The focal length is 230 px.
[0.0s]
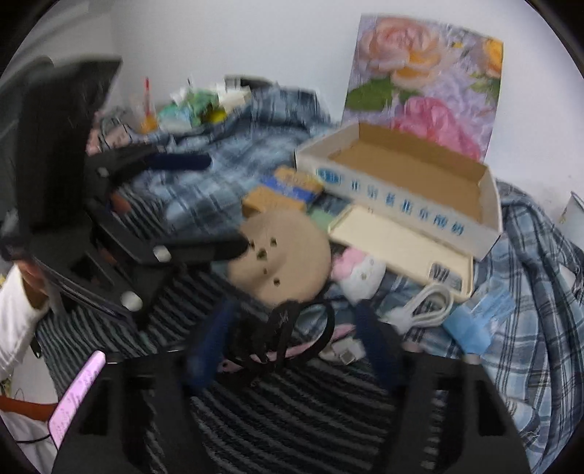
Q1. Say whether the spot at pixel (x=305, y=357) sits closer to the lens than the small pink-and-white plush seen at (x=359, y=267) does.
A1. Yes

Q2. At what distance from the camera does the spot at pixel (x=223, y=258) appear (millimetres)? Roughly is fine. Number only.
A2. 118

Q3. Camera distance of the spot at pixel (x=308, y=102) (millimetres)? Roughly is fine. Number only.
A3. 444

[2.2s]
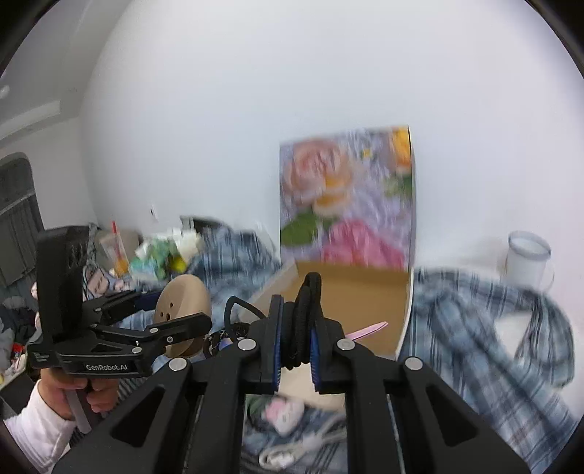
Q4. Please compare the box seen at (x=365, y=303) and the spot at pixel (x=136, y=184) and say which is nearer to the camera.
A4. box seen at (x=365, y=303)

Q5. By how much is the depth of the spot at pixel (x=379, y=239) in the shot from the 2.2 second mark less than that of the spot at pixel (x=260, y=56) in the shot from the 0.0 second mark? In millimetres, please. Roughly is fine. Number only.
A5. 111

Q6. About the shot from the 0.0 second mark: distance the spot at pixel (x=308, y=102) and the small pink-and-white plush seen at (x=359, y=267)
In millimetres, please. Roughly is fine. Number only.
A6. 448

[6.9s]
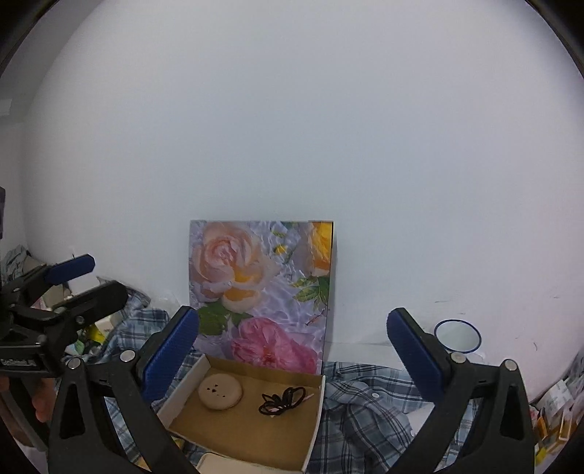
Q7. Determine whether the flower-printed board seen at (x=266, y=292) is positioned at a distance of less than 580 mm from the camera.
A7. Yes

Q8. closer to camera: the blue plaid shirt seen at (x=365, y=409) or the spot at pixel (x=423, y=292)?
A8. blue plaid shirt seen at (x=365, y=409)

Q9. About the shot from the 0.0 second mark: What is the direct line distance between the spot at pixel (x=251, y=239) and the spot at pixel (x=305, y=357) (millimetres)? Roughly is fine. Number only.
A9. 104

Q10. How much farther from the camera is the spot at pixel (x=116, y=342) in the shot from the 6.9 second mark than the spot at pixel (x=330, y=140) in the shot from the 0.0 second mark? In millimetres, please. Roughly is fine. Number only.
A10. 51

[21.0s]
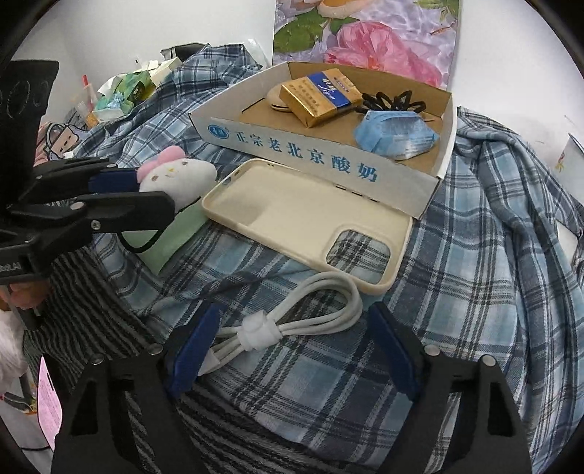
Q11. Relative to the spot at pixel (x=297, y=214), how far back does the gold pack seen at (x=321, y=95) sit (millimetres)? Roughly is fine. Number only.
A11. 37

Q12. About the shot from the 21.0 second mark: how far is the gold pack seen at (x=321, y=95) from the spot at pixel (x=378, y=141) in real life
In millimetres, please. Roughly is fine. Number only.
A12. 100

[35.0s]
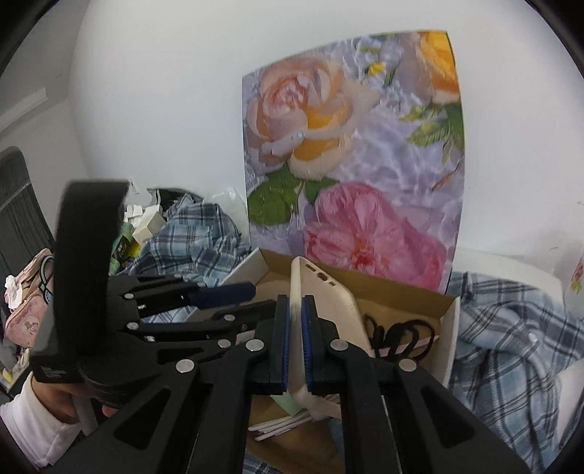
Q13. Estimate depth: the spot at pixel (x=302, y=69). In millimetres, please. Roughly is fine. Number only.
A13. 216

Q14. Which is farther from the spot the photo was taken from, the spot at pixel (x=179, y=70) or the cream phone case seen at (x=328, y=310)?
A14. spot at pixel (x=179, y=70)

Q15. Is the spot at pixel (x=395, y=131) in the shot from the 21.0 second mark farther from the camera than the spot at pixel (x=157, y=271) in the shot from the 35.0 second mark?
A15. No

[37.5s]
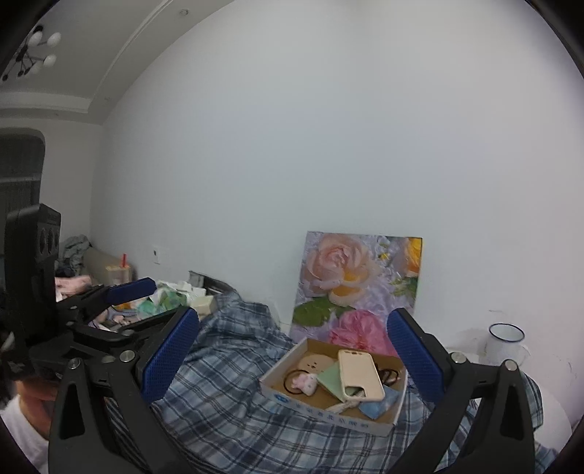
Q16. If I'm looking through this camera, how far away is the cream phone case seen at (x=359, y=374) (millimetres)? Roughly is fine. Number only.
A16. 344

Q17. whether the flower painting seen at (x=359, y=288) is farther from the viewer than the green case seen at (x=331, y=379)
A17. Yes

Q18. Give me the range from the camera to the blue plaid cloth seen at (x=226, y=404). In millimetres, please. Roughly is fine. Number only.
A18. 307

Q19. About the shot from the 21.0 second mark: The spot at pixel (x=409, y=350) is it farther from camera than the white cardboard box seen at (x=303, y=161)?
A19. No

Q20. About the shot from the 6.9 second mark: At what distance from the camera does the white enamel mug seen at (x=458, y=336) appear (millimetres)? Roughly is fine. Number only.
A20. 325

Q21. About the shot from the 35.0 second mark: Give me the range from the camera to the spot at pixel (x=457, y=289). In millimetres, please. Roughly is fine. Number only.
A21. 196

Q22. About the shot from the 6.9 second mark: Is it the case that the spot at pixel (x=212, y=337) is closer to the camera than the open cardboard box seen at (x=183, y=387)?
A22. No

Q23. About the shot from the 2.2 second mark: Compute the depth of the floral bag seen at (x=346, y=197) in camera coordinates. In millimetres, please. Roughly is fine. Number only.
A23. 425

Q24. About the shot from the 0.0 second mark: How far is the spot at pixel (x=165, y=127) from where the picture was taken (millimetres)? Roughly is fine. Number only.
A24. 423

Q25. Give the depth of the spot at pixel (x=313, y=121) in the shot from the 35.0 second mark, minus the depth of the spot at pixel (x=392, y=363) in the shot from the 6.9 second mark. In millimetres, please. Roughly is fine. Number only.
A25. -161

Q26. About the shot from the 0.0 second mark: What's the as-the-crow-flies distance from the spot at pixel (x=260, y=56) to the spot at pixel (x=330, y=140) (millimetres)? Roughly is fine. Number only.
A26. 504

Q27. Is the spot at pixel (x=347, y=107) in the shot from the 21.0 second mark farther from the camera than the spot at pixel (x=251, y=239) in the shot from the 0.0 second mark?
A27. Yes

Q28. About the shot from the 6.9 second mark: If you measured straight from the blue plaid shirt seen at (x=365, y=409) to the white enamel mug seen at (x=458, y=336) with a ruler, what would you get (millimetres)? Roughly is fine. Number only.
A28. 239

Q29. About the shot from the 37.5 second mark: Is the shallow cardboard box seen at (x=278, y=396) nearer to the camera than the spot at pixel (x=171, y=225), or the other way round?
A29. shallow cardboard box seen at (x=278, y=396)

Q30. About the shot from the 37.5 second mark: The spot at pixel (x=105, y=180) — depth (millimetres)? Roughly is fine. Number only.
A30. 1558

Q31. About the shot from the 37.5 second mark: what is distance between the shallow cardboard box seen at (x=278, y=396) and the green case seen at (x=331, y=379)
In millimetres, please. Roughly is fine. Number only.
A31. 96

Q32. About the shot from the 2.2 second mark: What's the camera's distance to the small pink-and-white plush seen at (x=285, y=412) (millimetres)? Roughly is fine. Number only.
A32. 195

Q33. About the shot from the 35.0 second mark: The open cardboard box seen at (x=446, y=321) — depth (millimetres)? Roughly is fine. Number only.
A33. 156

